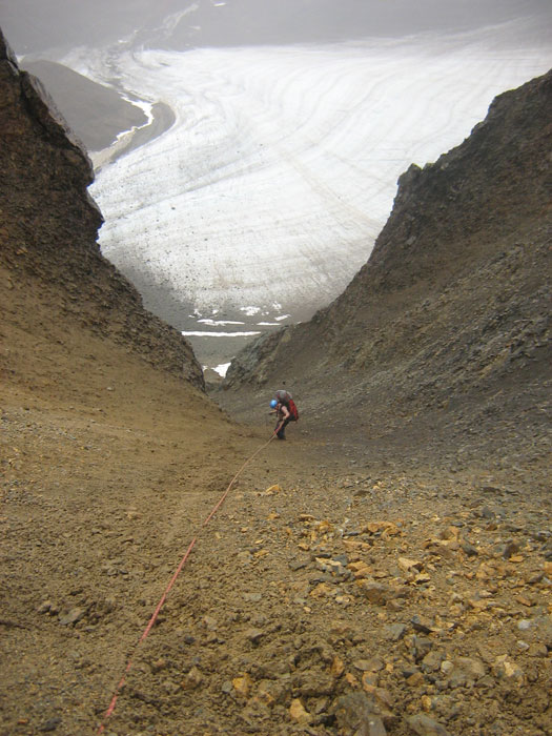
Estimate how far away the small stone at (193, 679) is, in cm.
302.0
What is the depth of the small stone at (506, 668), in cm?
284.4
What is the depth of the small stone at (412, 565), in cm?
391.2
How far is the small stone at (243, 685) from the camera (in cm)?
299.4
